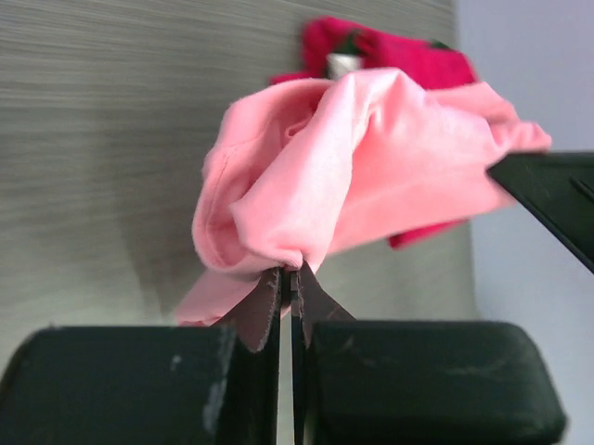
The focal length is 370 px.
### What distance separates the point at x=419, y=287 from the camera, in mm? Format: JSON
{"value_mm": 520}

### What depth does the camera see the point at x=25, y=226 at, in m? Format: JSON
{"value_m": 0.229}

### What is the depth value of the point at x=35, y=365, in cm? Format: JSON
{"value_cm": 3.1}

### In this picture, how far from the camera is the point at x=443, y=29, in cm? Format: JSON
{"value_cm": 54.9}

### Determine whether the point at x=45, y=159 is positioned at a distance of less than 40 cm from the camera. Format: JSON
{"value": true}

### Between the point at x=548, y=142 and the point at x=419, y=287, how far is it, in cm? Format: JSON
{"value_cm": 36.4}

